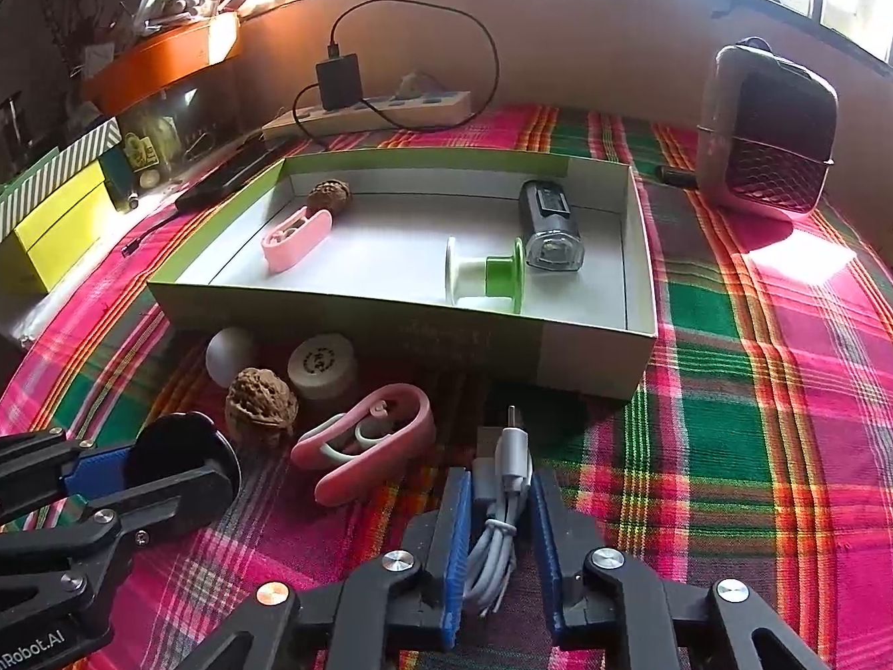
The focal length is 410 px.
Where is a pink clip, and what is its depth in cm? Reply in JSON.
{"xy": [389, 429], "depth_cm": 12.9}
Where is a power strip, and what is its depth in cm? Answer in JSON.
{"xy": [433, 109], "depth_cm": 35.3}
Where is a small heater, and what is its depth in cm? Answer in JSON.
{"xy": [767, 131], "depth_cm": 19.7}
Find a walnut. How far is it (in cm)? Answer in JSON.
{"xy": [259, 402], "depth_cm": 12.0}
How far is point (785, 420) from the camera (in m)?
0.14
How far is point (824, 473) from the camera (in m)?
0.12
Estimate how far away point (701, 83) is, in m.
0.35
